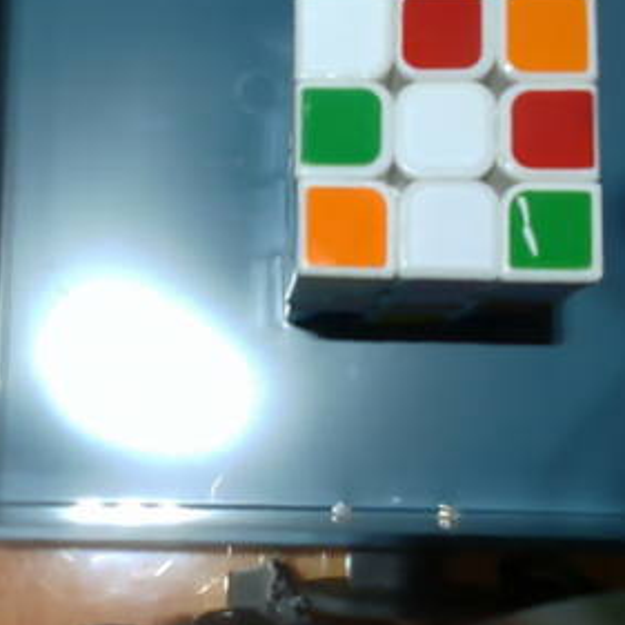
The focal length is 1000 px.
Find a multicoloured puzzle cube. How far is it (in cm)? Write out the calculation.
Pixel: (445, 145)
Opposite edges: (294, 154), (599, 154)
Apparent span = 599 - 294 = 305 px
Actual span ≈ 5.5 cm
Depth = focal length × actual span / apparent span = 1000 × 5.5 / 305 = 18.0 cm
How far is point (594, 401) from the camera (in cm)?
23.2
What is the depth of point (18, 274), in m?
0.241
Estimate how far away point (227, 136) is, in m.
0.245
